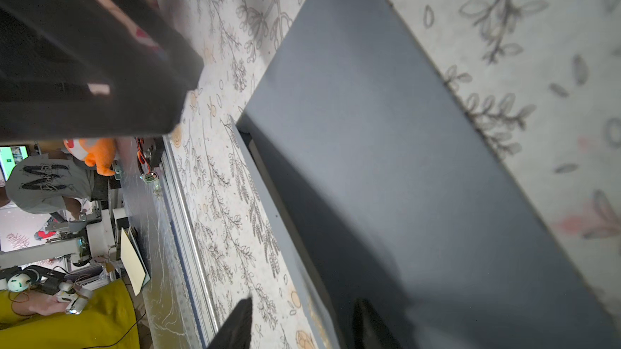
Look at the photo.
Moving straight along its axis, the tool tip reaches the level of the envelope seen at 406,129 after 0.6in.
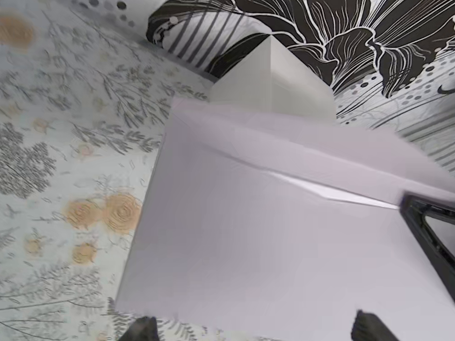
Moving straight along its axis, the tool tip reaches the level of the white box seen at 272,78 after 13.6in.
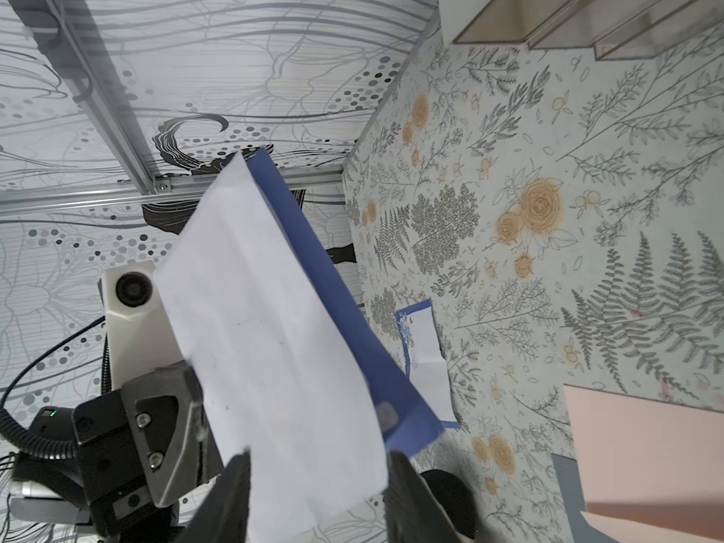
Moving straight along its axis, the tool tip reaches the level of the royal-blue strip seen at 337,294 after 1.6in.
